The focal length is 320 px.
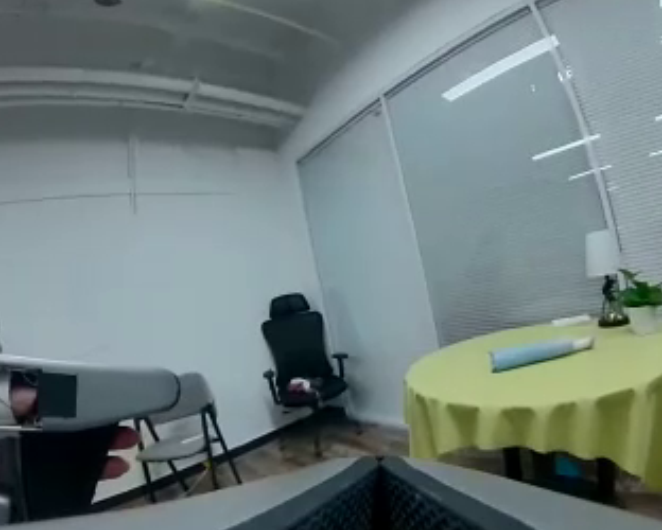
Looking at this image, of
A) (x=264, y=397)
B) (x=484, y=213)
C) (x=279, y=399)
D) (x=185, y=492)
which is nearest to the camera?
(x=484, y=213)

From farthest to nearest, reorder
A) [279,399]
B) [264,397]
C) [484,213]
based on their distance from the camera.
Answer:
1. [264,397]
2. [279,399]
3. [484,213]

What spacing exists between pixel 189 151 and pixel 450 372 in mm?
2657

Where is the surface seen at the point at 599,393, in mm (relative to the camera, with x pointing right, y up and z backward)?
(565, -269, -505)

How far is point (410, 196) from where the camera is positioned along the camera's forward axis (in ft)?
6.559

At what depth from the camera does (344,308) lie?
2589mm

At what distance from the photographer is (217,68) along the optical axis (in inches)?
106.61

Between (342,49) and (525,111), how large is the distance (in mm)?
1620

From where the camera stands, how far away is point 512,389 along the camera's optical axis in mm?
694

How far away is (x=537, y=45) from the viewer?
1286mm

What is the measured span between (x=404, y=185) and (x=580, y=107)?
1.121 meters

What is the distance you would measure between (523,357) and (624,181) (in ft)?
3.317

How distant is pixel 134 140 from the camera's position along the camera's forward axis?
239.2 cm

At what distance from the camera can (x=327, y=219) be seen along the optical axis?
104.50 inches

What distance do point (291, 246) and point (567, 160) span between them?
228.0 cm

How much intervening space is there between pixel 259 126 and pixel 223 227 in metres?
1.145

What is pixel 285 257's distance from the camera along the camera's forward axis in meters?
2.905

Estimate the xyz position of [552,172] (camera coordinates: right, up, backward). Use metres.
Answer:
(1.059, 0.474, -1.315)

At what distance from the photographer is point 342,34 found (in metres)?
2.349

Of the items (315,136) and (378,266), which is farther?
(315,136)

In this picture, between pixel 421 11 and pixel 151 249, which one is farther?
pixel 151 249

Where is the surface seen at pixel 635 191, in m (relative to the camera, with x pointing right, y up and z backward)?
(1.306, 0.356, -1.021)

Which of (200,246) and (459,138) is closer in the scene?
(459,138)
